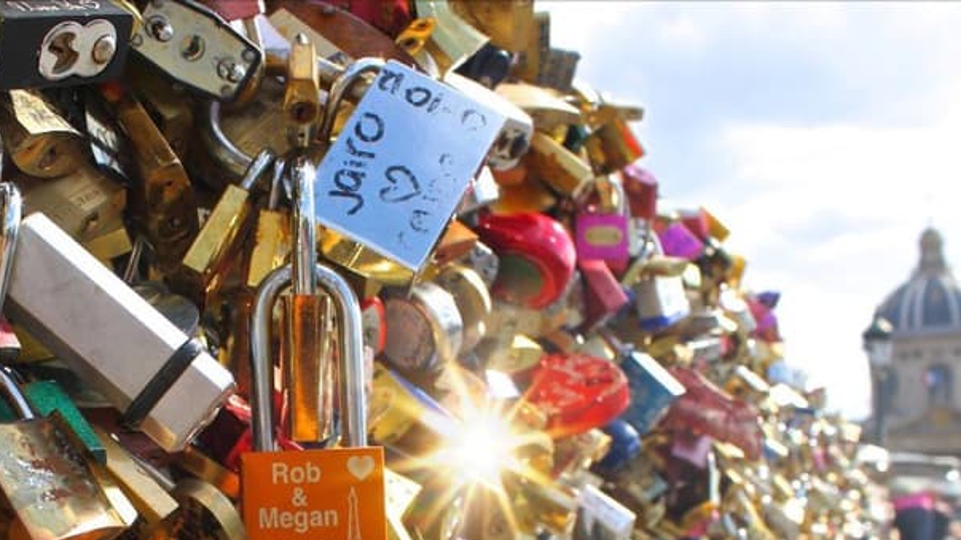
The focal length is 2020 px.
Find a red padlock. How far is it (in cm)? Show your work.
Pixel: (577, 392)
Edge pixels: (525, 394), (630, 392)
Size in the image = √((630 − 525)² + (394 − 392)²) = 105 px
True size ≈ 5.1 cm
Distance = focal length × true size / size in the image = 2020 × 5.1 / 105 = 98.1 cm
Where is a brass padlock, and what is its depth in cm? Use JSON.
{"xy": [18, 497], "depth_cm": 49.9}
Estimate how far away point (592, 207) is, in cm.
108.5
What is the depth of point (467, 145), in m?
0.656
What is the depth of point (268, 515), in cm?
56.5
